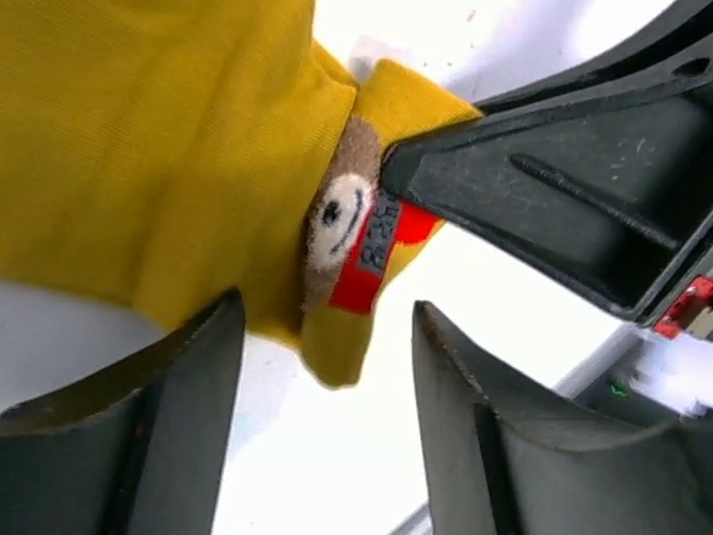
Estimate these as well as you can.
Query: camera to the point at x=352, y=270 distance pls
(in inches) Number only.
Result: 6.0
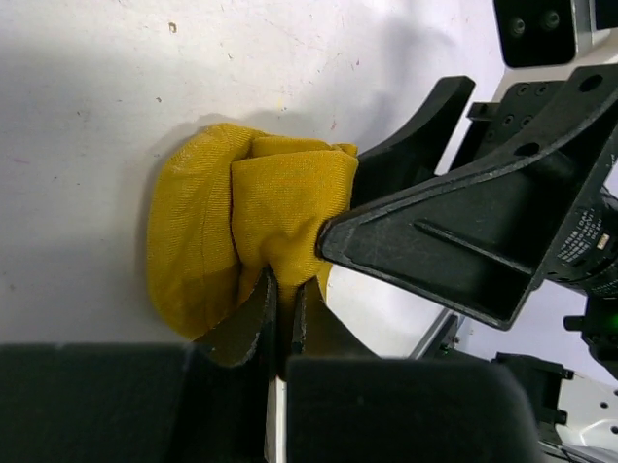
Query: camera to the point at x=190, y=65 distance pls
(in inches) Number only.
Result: 5.0
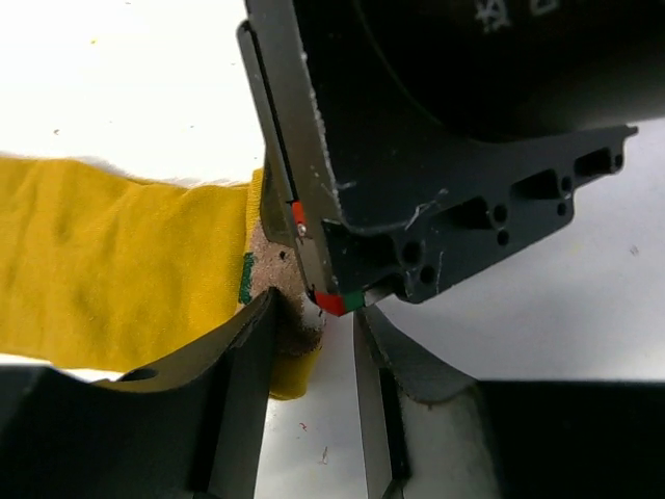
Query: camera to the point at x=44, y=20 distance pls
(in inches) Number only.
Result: 7.1
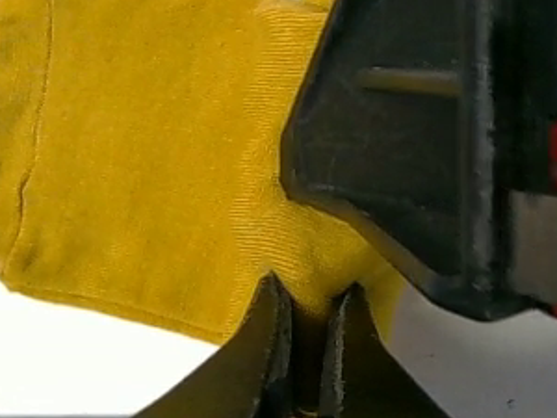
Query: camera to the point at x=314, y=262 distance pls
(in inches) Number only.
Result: 5.8
